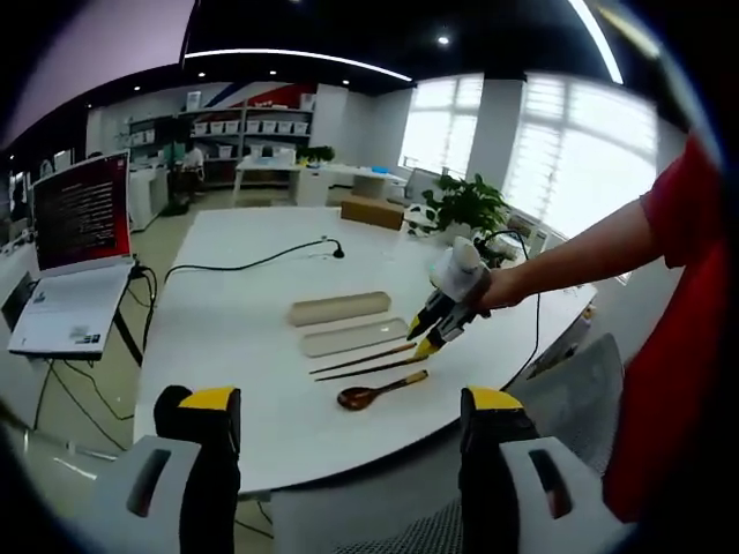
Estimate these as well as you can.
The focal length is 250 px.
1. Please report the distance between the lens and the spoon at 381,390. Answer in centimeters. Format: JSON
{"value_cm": 38.7}
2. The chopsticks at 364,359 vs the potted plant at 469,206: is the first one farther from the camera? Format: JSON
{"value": false}
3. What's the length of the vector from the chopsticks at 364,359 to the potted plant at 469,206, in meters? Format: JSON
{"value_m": 0.918}
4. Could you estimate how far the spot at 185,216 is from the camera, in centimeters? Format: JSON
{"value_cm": 311.3}
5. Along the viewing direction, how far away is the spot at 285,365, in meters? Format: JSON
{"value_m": 0.401}
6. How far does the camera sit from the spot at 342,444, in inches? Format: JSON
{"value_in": 11.6}
